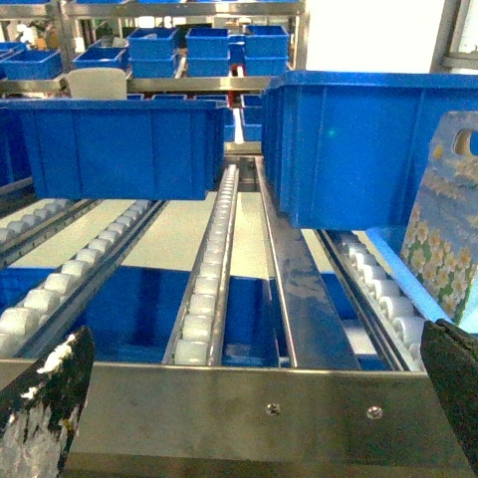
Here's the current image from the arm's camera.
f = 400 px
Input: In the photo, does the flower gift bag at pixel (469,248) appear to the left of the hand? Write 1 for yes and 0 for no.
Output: 0
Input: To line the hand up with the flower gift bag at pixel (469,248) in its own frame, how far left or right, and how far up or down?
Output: 16.6 cm to the right and 7.5 cm down
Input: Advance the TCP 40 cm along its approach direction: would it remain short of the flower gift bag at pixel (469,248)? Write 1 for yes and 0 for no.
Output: 0
